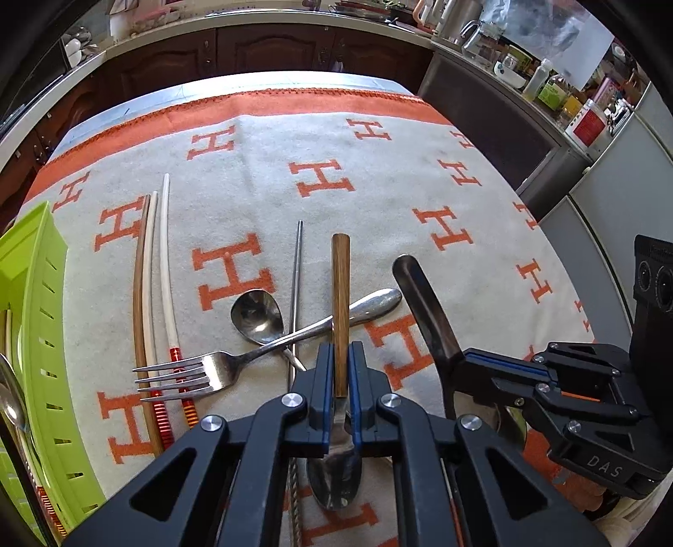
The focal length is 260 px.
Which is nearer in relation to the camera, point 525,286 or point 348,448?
point 348,448

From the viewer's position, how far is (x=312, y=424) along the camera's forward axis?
74mm

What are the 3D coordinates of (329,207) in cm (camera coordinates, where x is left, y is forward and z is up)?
(0.4, 18.9, 5.9)

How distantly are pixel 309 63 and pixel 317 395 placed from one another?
913 mm

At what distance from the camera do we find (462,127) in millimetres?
652

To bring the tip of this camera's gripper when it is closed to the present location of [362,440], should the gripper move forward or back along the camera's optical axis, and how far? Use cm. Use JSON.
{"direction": "back", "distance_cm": 6.3}

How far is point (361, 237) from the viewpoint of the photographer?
181mm

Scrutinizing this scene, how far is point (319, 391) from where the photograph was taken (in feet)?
0.281

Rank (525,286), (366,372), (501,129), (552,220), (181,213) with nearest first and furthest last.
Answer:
(366,372)
(181,213)
(525,286)
(552,220)
(501,129)

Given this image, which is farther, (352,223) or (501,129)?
(501,129)

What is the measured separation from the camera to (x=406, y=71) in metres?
0.690

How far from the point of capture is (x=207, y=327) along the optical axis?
5.19 inches

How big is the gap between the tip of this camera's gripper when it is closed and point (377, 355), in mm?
29

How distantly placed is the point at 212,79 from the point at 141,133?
0.192 meters

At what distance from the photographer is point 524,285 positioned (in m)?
0.200

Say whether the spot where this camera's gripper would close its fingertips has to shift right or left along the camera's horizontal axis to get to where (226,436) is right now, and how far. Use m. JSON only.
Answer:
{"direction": "left", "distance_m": 0.033}

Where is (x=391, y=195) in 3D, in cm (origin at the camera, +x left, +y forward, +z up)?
(-4.9, 21.0, 7.7)

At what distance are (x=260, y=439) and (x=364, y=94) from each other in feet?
1.412

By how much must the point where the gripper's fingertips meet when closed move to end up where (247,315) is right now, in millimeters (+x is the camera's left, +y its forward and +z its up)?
(46, 2, 19)

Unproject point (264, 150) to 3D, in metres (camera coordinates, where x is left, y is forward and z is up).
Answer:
(0.064, 0.207, 0.123)

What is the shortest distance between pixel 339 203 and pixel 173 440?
19.4cm

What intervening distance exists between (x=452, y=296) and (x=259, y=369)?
13.9cm

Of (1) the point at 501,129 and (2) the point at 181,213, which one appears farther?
(1) the point at 501,129

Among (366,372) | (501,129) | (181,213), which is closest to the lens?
(366,372)

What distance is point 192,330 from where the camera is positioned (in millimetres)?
129

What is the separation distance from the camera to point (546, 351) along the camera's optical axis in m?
0.118

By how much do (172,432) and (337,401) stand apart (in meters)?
0.092
